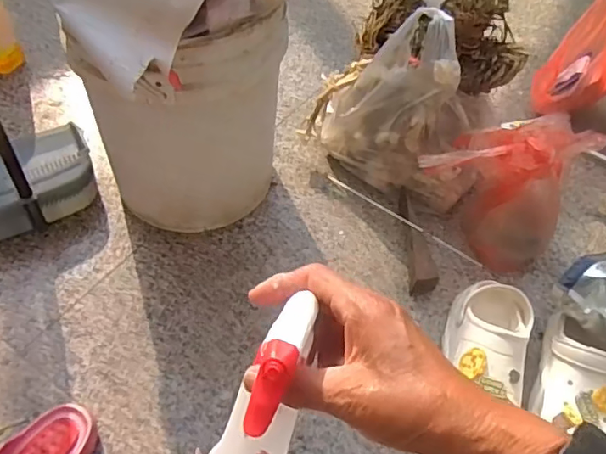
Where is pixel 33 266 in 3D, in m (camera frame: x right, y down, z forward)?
(-0.406, 0.058, 0.851)

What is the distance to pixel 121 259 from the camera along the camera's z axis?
865 mm

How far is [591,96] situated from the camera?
1.07 m

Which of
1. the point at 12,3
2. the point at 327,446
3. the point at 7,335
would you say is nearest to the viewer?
the point at 327,446

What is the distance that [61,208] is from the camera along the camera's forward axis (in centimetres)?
89.0

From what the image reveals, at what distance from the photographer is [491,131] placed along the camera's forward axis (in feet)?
2.57

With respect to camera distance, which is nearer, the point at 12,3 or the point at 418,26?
the point at 418,26

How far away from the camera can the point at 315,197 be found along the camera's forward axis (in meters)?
0.97

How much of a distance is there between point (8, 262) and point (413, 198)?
26.00 inches

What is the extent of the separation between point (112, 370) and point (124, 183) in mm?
289

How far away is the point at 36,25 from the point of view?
125.6 cm

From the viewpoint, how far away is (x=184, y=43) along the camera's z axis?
60.4 centimetres

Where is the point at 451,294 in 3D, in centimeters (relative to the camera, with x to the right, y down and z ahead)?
(23.3, 10.5, 87.1)

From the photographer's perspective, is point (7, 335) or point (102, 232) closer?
point (7, 335)

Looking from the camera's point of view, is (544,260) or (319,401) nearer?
(319,401)

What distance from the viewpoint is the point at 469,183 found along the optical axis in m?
0.95

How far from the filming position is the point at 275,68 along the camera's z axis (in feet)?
2.62

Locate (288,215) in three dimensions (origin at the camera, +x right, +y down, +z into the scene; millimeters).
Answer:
(-25, -20, 943)

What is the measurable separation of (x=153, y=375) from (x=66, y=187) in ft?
1.11

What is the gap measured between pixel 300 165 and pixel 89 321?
44.5 cm

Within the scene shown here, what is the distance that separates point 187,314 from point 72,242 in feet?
0.75

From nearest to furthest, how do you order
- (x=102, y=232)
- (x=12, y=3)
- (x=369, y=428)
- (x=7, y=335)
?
(x=369, y=428) < (x=7, y=335) < (x=102, y=232) < (x=12, y=3)

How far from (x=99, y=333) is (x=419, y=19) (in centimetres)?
66.1
